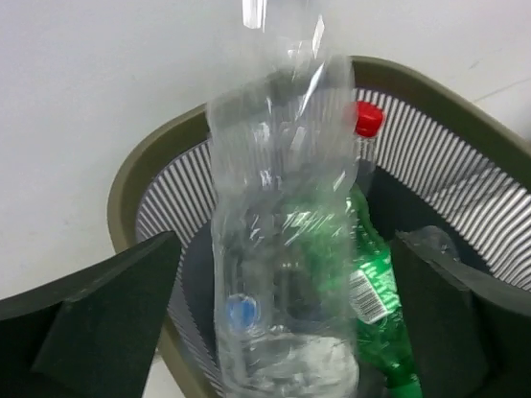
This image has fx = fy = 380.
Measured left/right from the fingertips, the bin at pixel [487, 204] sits 15.2 cm right.
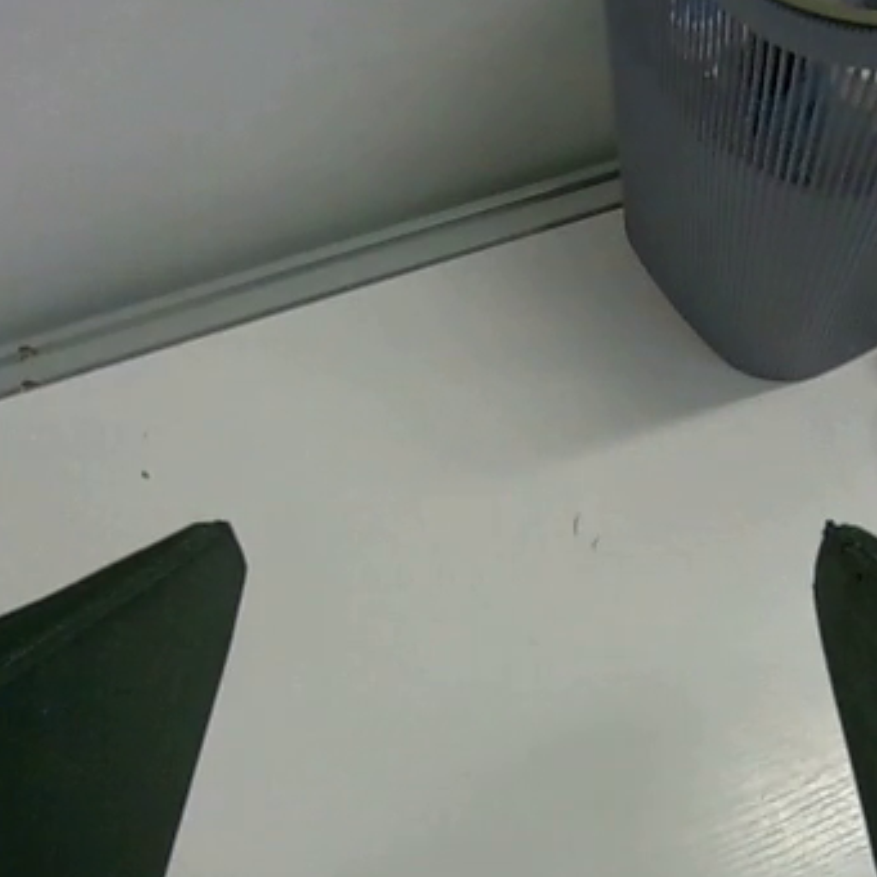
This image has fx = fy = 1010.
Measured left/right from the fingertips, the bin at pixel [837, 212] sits 14.1 cm right.
